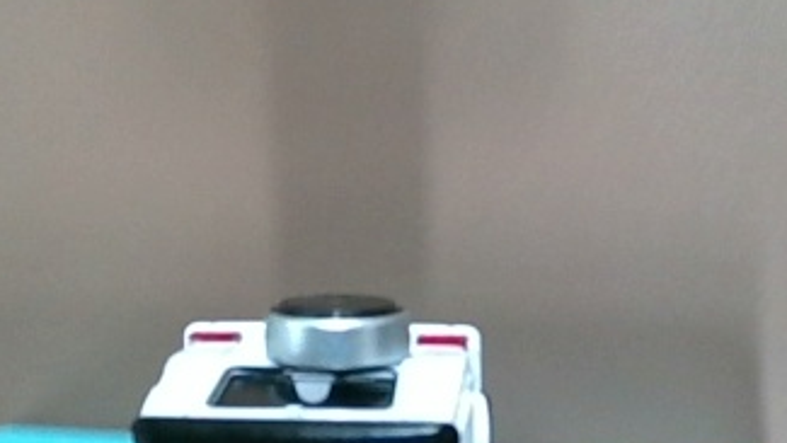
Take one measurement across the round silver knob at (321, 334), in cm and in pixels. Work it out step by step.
Actual size ≈ 2.0 cm
Edge pixels: (267, 334), (408, 334)
Size in the image = 408 - 267 = 141 px
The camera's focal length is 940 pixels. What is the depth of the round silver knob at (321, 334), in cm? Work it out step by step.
Depth = focal length × actual size / size in the image = 940 × 2.0 / 141 = 13.3 cm
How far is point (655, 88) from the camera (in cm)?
31.7
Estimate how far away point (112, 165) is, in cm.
35.9
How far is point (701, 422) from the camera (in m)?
0.326
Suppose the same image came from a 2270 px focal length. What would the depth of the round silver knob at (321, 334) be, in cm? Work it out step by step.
Depth = focal length × actual size / size in the image = 2270 × 2.0 / 141 = 32.2 cm
